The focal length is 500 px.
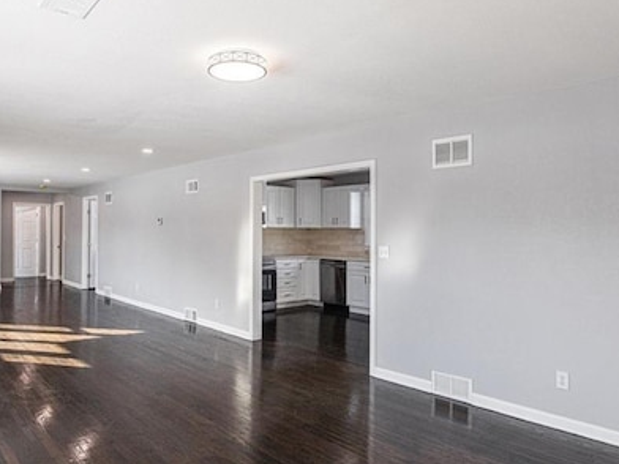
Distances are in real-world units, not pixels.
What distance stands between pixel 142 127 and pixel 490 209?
3.32m

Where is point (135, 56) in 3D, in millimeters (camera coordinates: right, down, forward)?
(-1059, -1064, 2933)

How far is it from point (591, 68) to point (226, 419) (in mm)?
3460

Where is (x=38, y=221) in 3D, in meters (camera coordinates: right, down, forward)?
(-7.39, -0.28, 12.93)

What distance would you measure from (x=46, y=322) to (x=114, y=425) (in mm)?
4493

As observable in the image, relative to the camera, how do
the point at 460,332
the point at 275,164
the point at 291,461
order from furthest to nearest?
the point at 275,164
the point at 460,332
the point at 291,461

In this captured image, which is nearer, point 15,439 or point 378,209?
point 15,439

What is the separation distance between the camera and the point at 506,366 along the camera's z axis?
4048 mm

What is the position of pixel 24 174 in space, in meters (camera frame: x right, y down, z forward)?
(-5.25, -1.06, 8.72)

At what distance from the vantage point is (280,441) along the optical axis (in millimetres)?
3333

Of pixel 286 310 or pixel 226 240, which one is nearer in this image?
pixel 226 240

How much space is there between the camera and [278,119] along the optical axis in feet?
15.2

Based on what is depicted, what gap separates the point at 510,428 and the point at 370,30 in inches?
116

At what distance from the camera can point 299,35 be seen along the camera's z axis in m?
2.71

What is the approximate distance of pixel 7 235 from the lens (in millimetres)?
11959

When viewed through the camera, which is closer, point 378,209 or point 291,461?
point 291,461

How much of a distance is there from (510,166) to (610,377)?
1.65 meters

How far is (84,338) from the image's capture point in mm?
6206

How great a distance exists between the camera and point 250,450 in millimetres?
3171

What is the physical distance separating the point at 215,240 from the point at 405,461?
4482 millimetres

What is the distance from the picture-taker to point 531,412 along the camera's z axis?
391cm

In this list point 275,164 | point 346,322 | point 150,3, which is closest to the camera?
point 150,3

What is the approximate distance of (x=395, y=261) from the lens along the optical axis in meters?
4.77
